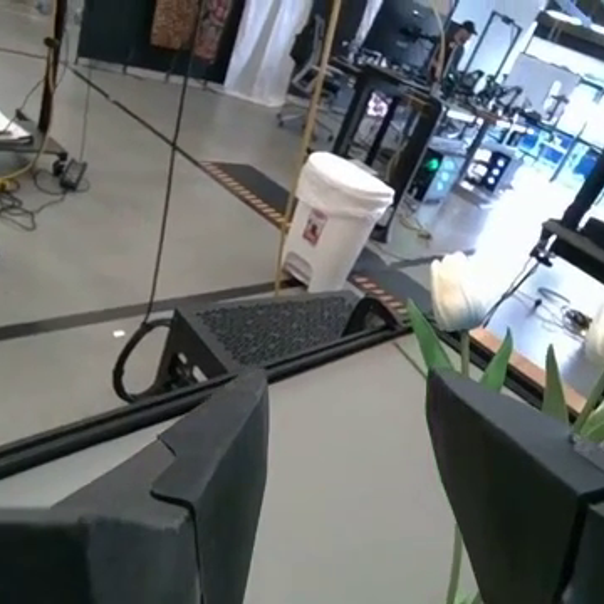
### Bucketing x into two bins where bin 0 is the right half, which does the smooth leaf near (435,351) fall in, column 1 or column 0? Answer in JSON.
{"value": "column 0"}

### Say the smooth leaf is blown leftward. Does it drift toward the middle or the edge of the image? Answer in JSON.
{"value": "the middle"}

